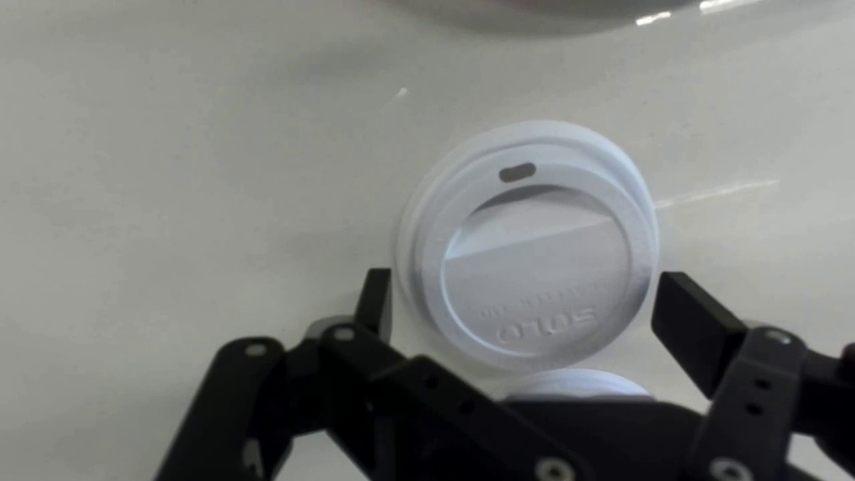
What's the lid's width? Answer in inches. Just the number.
3.5
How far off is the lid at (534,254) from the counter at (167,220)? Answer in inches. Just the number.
5.1
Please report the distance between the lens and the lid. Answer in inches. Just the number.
6.5
